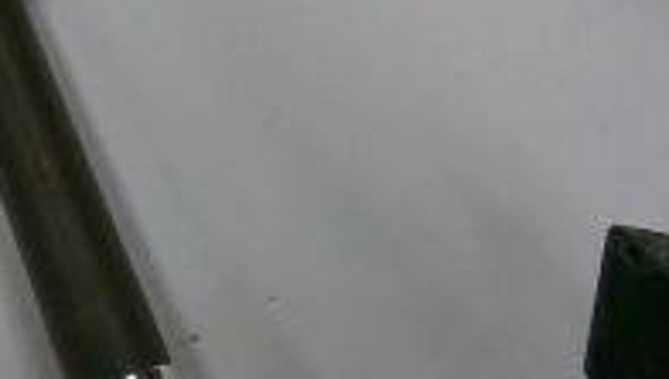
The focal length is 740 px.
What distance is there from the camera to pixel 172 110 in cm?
16.4

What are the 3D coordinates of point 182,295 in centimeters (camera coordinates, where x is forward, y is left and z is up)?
(15.0, 3.1, -2.2)

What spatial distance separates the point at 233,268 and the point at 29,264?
0.138 ft

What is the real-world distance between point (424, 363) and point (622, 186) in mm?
63

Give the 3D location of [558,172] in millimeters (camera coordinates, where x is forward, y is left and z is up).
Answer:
(177, -49, 4)

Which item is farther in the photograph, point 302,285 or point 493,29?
point 493,29

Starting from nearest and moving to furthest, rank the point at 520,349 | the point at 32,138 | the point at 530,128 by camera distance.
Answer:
the point at 32,138
the point at 520,349
the point at 530,128

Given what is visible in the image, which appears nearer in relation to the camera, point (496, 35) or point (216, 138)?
point (216, 138)

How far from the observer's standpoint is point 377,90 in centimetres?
17.6

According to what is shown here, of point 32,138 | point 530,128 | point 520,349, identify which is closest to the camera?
point 32,138

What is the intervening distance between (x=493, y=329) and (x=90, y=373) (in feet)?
0.273

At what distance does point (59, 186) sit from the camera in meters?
0.136

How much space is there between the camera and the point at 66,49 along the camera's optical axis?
0.540 feet

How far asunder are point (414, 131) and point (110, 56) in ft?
0.235

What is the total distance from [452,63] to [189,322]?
0.087 m

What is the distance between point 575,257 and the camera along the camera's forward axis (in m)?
0.170

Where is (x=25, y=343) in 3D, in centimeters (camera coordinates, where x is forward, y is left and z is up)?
(14.0, 6.2, -3.1)

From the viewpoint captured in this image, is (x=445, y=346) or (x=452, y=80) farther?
(x=452, y=80)

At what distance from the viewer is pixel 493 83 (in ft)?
0.598

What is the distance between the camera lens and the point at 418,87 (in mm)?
178

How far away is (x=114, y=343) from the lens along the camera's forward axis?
12.6 centimetres

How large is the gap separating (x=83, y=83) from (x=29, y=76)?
0.018 meters

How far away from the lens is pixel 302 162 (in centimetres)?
16.6
